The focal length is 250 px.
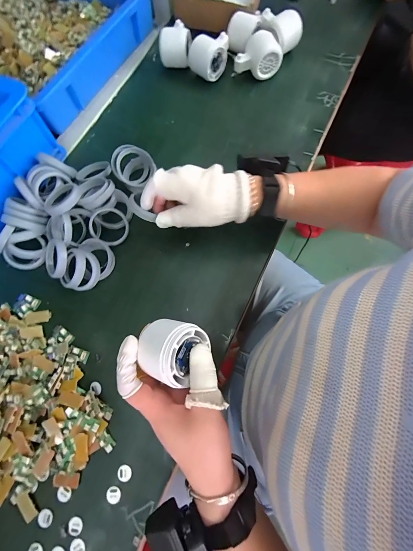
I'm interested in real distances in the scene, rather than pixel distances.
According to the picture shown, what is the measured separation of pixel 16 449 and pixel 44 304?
185 millimetres

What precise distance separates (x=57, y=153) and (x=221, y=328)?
414 mm

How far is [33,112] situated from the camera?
37.8 centimetres

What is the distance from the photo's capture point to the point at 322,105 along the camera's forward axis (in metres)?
0.474

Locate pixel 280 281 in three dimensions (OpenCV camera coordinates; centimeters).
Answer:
(15.4, 1.2, 52.5)

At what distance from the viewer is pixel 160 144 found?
481 millimetres

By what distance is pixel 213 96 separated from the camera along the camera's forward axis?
1.623 feet

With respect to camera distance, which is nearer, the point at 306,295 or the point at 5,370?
the point at 5,370

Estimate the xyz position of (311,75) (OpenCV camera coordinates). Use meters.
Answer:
(0.210, -0.398, 0.505)

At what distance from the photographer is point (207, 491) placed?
21.5 centimetres

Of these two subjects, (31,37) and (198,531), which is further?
(31,37)

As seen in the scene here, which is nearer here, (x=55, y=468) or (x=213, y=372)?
(x=213, y=372)

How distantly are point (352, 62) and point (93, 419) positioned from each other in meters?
0.770

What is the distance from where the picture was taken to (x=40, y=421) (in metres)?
0.330

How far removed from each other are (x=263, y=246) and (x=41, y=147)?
40.1 cm

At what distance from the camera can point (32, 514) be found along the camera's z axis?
304 millimetres

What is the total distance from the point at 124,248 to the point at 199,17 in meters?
0.527

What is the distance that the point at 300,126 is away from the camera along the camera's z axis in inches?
18.41

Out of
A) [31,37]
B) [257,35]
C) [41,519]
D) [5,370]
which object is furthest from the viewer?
[31,37]

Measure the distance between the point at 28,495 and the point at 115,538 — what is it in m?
0.120

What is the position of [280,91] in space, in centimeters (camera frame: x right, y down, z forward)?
(14.5, -36.1, 49.7)

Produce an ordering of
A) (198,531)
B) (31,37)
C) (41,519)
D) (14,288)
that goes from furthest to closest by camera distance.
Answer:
(31,37) > (14,288) > (41,519) > (198,531)

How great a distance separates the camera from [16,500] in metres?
0.310
